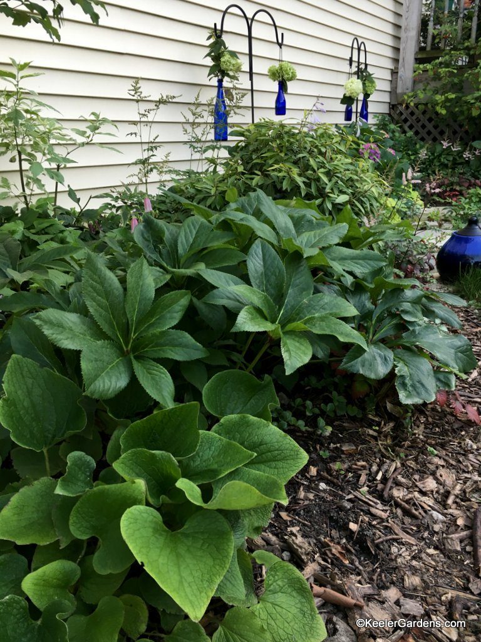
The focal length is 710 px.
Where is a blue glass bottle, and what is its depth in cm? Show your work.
Pixel: (220, 113)
Opposite edges: (220, 78), (220, 140)
Apparent size = 140 − 78 = 62 px
Real size ≈ 31.2 cm
Distance from the camera = focal length × real size / apparent size = 710 × 31.2 / 62 = 357.3 cm
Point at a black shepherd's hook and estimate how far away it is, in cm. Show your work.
Pixel: (249, 43)
Opposite edges: (238, 4), (253, 121)
Apparent size = √((253 − 238)² + (121 − 4)²) = 118 px
Real size ≈ 63.2 cm
Distance from the camera = focal length × real size / apparent size = 710 × 63.2 / 118 = 380.3 cm
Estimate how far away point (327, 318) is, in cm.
188.1
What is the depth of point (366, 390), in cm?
217.4
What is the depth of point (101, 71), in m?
3.175
